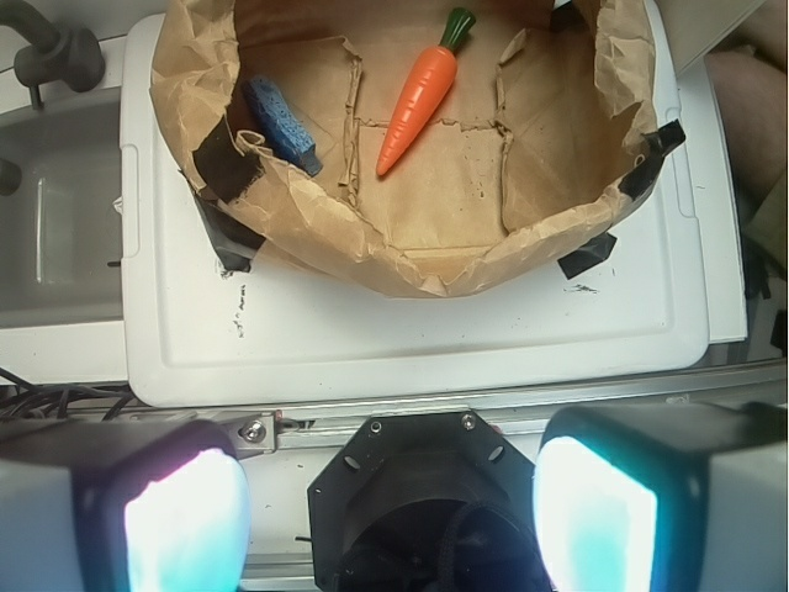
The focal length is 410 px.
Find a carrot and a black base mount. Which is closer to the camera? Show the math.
Carrot: at (418, 98), depth ≈ 26.6 cm
Black base mount: at (425, 495), depth ≈ 18.9 cm
Compare the depths: 18.9 < 26.6
Answer: black base mount
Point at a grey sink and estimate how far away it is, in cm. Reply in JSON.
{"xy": [62, 222], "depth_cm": 35.8}
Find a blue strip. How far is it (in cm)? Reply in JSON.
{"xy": [281, 117], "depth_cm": 25.6}
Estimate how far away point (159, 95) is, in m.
0.189
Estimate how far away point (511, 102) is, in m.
0.277
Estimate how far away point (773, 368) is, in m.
0.262
